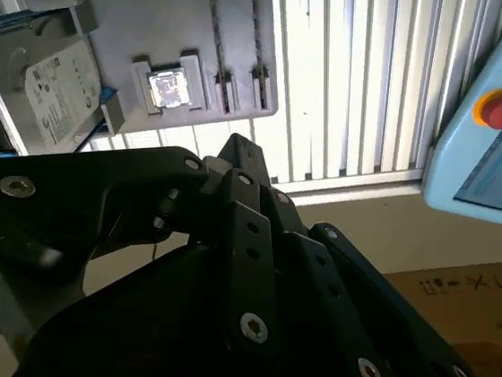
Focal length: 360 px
Q1. the square silver processor chip how wide
I need it in centimetres. A rough figure will do. Just the number.
A1. 4

Q2. What's the depth to the square silver processor chip, in centimetres? A rough figure will do. Just the number.
A2. 34

